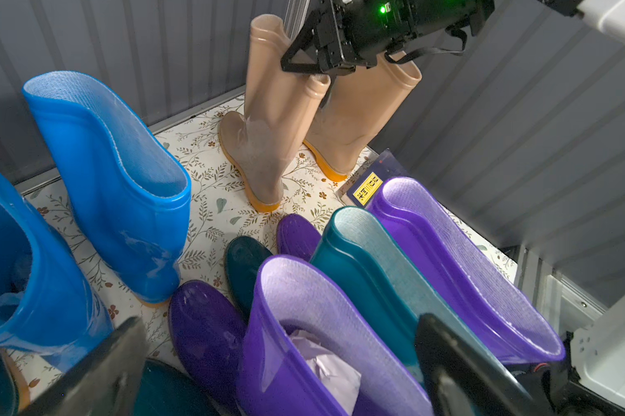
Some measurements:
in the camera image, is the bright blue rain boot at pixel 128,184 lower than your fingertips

no

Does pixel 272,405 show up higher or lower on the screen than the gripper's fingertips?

lower

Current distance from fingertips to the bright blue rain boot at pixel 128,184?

14.5 cm

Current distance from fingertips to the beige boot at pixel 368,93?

42.2 cm

